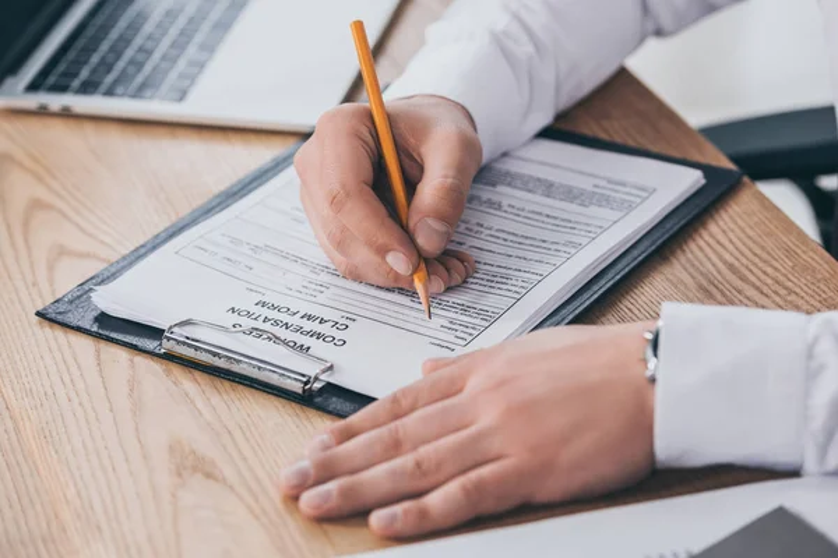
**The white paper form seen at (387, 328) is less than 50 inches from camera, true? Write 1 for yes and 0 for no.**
1

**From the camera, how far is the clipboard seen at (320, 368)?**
30.3 inches

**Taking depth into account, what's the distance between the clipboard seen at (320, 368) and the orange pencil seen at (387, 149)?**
5.8 inches

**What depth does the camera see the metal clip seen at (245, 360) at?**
30.7 inches

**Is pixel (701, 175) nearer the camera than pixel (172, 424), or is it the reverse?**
pixel (172, 424)

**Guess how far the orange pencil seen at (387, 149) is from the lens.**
33.4 inches

